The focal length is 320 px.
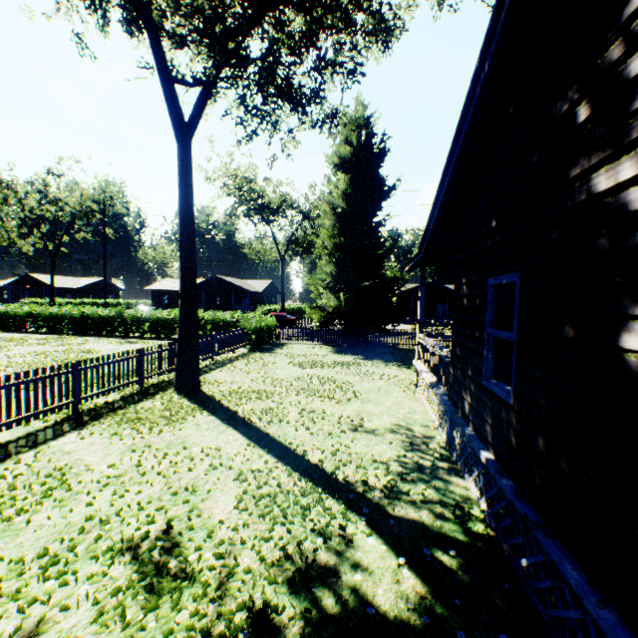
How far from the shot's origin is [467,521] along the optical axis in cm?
464

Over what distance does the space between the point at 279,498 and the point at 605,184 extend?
545 cm

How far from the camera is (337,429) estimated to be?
789cm

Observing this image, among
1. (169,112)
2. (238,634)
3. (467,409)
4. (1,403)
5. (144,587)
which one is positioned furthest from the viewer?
(169,112)

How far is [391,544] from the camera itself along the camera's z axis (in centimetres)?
416

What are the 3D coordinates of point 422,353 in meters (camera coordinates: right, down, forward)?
(3.58, 1.19, 11.07)

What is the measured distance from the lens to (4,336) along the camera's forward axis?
75.2 feet

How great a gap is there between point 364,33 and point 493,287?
436 inches

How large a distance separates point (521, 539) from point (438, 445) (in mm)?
3491

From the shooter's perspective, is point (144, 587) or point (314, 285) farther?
point (314, 285)

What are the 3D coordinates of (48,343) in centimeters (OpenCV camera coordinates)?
(-1718, 155, 2025)

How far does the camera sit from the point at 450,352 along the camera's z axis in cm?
689

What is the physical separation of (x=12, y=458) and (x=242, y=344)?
13648 millimetres

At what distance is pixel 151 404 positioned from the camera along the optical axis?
30.6ft

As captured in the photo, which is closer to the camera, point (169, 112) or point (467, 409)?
point (467, 409)

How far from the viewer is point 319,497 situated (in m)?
5.04

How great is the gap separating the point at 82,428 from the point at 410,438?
7668 mm

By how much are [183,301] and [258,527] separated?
7.76 metres

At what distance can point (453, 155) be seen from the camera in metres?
5.02

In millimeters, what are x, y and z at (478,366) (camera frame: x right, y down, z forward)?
(2543, 753, 5070)

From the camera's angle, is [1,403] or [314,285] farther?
[314,285]

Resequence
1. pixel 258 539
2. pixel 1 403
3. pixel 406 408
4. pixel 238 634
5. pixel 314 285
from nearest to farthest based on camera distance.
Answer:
1. pixel 238 634
2. pixel 258 539
3. pixel 1 403
4. pixel 406 408
5. pixel 314 285

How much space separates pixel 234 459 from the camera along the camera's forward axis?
627 cm
